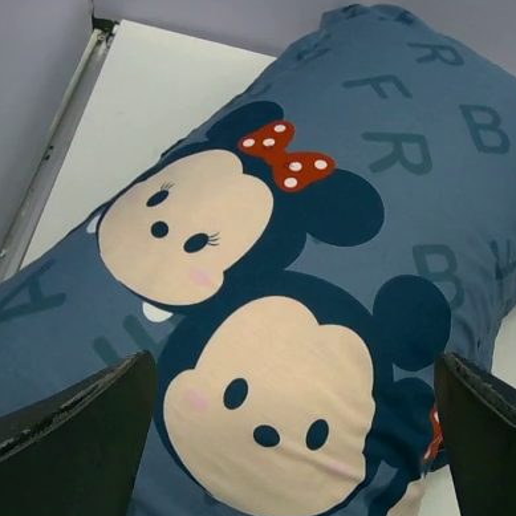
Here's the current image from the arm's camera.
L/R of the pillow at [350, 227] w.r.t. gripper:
right
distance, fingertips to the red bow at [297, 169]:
0.27 m
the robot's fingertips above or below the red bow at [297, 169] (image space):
below
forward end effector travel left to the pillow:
0.20 m
